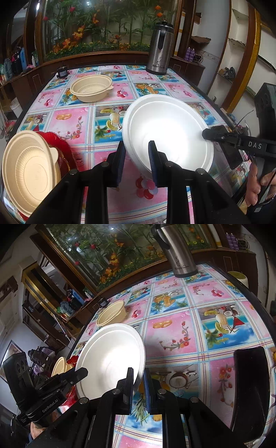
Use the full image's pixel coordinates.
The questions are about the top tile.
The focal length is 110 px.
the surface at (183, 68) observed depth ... 52.0 inches
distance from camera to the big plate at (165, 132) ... 7.2 inches
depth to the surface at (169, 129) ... 7.4 inches
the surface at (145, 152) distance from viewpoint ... 5.9 inches
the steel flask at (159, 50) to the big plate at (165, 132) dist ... 18.4 inches
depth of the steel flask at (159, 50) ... 18.2 inches
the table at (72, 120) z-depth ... 9.9 inches
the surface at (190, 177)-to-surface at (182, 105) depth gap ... 4.8 inches
